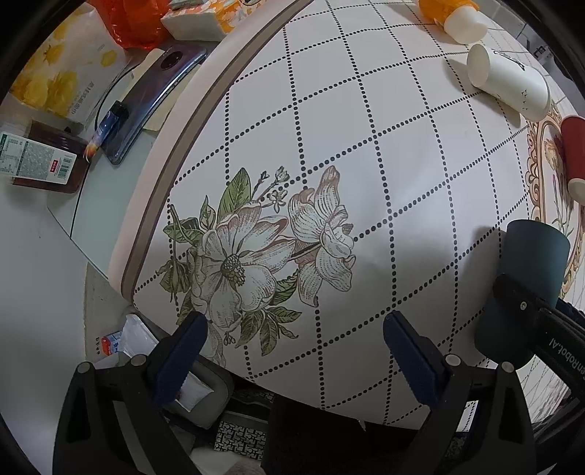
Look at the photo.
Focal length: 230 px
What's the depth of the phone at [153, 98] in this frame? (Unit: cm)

Its depth is about 17 cm.

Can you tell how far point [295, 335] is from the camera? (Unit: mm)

163 mm or so.

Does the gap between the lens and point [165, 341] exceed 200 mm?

no

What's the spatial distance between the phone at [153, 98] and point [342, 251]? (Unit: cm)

25 cm

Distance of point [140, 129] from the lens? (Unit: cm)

It's roughly 17 cm from the lens.

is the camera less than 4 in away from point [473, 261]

no

